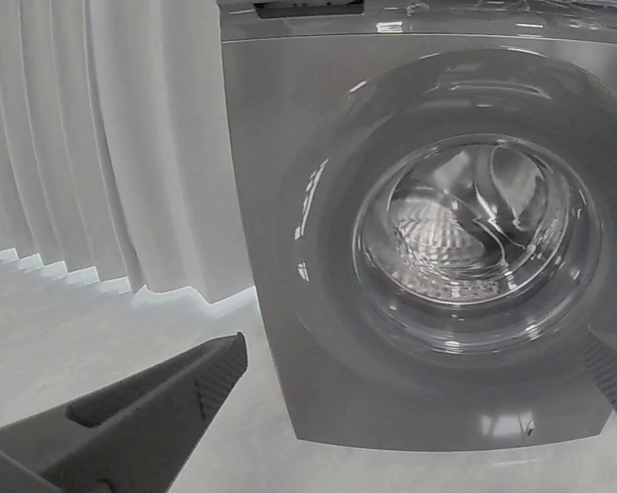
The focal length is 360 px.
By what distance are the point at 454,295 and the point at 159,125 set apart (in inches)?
32.44

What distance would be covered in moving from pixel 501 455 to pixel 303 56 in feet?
2.495

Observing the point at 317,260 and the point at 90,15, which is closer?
the point at 317,260

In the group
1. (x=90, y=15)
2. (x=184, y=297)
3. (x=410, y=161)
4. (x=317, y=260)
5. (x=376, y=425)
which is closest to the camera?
(x=410, y=161)

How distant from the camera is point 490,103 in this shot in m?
0.307

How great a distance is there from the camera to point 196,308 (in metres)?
1.161

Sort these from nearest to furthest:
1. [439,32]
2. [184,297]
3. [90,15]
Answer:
[439,32] → [90,15] → [184,297]

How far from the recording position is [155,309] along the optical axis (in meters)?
1.170

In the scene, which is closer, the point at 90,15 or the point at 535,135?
the point at 535,135

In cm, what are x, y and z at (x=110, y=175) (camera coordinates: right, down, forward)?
(-58.7, -18.2, 102.4)

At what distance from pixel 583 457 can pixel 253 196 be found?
2.483 feet

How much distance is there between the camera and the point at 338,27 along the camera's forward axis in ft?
1.066

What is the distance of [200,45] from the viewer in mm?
793

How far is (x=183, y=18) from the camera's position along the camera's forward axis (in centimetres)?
75.7

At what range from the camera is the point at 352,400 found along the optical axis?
1.968 feet

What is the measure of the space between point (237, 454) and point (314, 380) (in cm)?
28.5

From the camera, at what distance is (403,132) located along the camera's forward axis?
35.0 centimetres

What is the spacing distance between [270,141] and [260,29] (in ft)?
0.418

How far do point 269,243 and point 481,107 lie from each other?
31.0 centimetres

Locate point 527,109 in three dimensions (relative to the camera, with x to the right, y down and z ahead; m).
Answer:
(0.215, -0.132, 0.295)

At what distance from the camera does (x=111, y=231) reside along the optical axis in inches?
46.16

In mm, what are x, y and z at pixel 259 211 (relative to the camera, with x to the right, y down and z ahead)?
(-62, -43, 465)

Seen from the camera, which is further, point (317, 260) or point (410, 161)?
point (317, 260)
